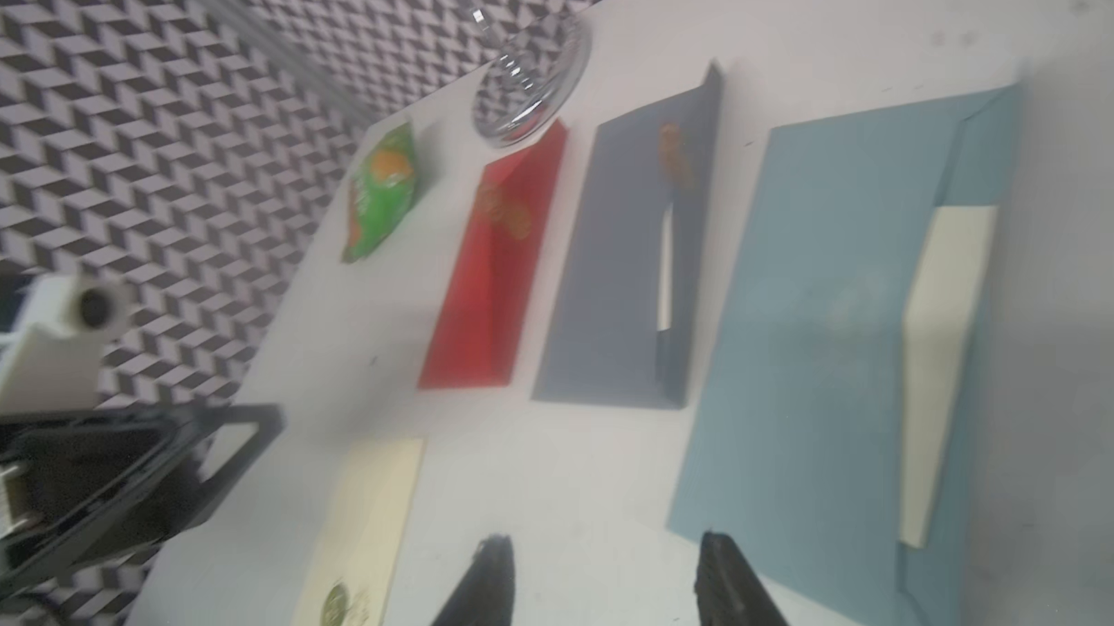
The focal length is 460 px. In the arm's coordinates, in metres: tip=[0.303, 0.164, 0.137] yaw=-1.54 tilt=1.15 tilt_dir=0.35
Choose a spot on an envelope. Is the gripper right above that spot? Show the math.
Envelope: pixel (825, 469)
Going straight down, the gripper lands at: (769, 586)
Offset right in the image ≈ 0.030 m
Offset up in the image ≈ 0.037 m
Image right, in the arm's axes = (cos(yaw), sin(yaw)) = (cos(-1.54), sin(-1.54)) = (0.031, -1.000)
Image up, in the arm's axes = (-sin(yaw), cos(yaw)) = (1.000, 0.031)
Move = offset right * image right + offset up * image up = 0.030 * (0.031, -1.000) + 0.037 * (1.000, 0.031) = (0.038, -0.029) m
New position = tip + move = (0.303, 0.164) + (0.038, -0.029) = (0.341, 0.135) m
Length of the move = sqrt(0.038^2 + (-0.029)^2) = 0.048 m
Lined up (within 0.02 m)? 0.048 >= 0.02, so no
